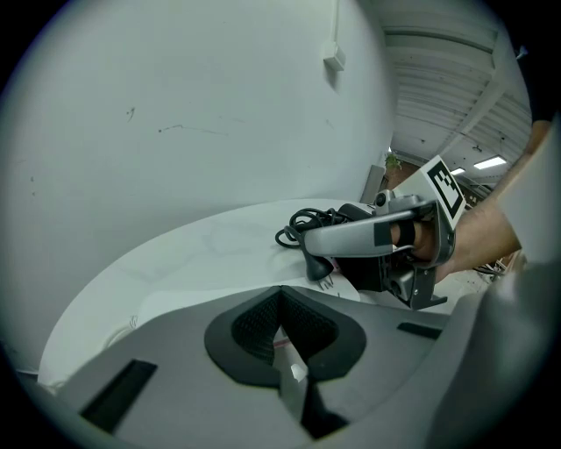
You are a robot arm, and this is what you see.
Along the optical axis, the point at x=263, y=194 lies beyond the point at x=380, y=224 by 11.7 inches.
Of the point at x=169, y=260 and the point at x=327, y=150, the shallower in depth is the point at x=169, y=260.
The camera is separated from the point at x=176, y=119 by 6.6 inches.
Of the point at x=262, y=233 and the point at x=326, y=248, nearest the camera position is the point at x=326, y=248.
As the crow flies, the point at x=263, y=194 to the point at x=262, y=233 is 6.9 inches.
